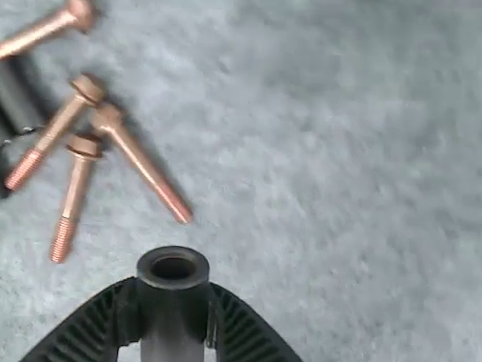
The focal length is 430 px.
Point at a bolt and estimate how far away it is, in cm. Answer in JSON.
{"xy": [89, 94], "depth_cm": 20.9}
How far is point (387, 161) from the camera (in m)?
0.228
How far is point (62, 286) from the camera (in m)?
0.255
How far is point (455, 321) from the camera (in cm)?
25.3
